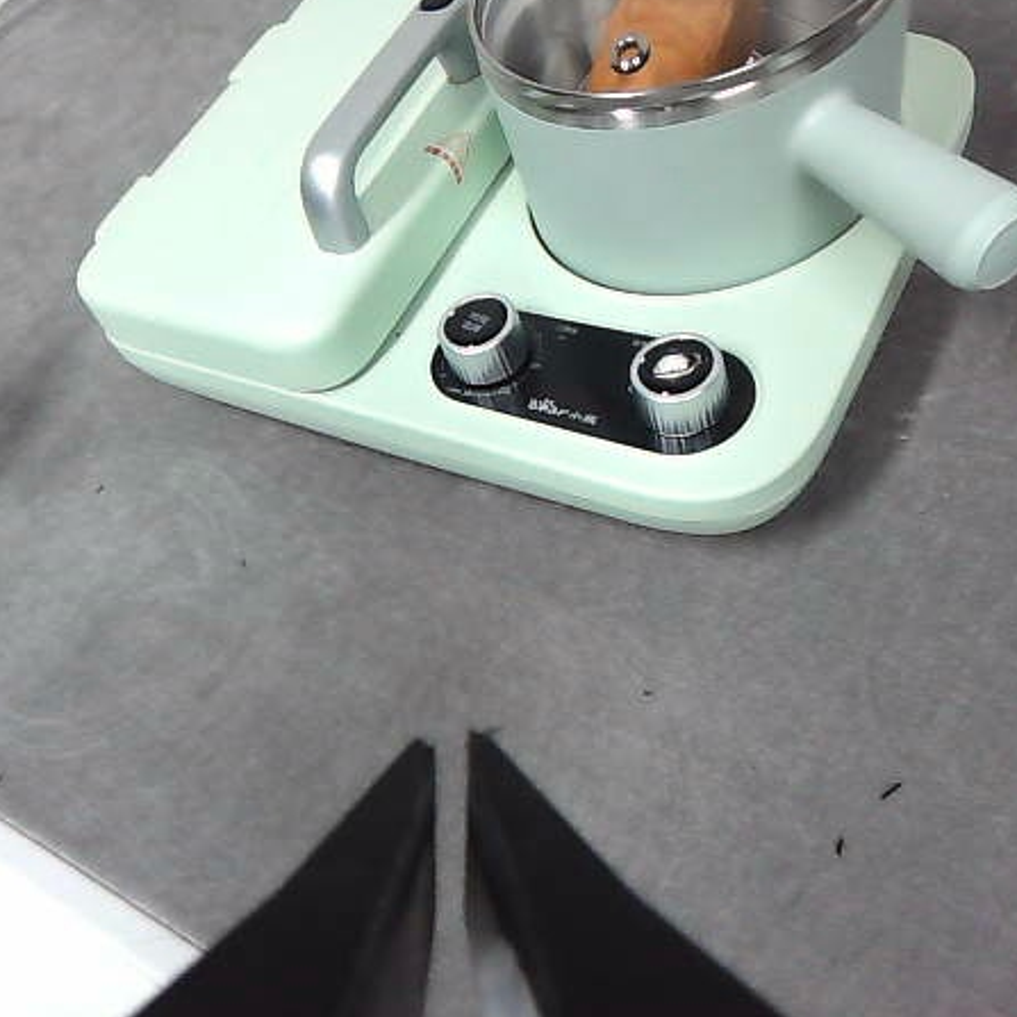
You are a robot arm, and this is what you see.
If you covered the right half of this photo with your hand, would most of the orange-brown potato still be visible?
no

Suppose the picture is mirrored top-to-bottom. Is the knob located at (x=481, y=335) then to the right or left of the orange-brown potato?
left

